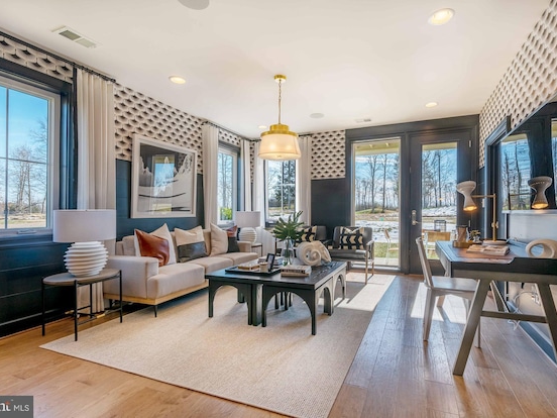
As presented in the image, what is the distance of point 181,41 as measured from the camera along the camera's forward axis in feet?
9.52

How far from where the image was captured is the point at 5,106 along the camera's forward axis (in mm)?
2976

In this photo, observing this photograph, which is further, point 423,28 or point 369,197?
point 369,197

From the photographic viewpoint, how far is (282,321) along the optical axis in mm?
3084

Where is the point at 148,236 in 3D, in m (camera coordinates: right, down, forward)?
(-1.57, 0.34, 3.78)

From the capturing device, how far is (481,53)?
9.84 ft

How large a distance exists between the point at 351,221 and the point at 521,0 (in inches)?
162

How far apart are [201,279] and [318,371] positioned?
212cm

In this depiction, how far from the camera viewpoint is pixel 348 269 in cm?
573

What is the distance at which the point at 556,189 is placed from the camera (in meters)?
2.02

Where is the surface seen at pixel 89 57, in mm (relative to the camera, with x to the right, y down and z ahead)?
(-1951, -1569, 3239)

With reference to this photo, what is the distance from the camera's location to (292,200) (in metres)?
6.54

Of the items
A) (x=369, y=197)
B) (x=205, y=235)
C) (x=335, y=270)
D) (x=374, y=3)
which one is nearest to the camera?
(x=374, y=3)

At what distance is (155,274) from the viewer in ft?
10.9

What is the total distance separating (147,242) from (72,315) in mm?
1034

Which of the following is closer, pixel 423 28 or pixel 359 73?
pixel 423 28

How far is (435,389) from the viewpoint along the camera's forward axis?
189cm

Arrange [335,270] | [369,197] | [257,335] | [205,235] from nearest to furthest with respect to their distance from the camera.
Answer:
[257,335], [335,270], [205,235], [369,197]

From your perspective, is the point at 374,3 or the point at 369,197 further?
the point at 369,197

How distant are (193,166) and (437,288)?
3.99m

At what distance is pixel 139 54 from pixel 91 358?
2805mm

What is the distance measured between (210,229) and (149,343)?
248 centimetres

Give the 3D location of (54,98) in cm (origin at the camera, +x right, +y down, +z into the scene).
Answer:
(-238, -118, 335)
